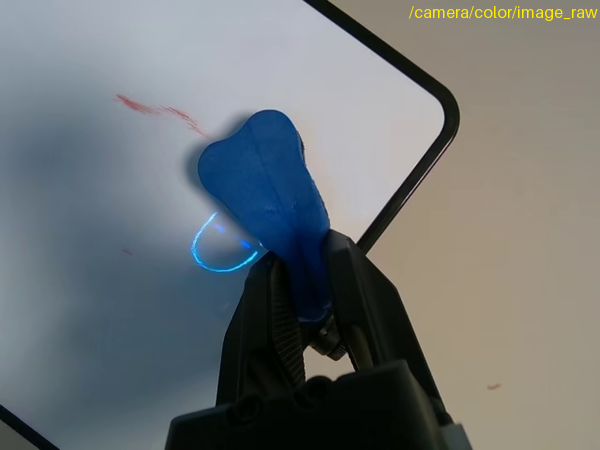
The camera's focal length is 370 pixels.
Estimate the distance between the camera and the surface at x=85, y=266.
16.2 cm
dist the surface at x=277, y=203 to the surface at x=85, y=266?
9.6 cm
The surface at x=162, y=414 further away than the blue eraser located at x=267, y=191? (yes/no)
yes
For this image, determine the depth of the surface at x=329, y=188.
15.8 cm
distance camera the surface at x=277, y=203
13.1 cm
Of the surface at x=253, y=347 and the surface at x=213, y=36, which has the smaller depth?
the surface at x=253, y=347
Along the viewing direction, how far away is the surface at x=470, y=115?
16.3 cm
